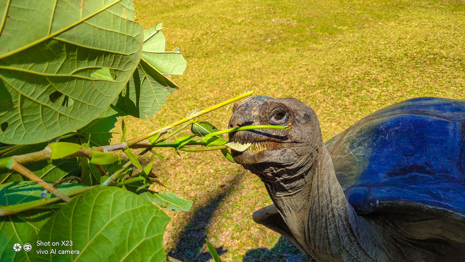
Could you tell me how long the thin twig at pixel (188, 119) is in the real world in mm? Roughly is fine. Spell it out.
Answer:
Two hundred millimetres.
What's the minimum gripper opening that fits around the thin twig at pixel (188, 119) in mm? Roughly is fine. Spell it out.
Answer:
Five millimetres.
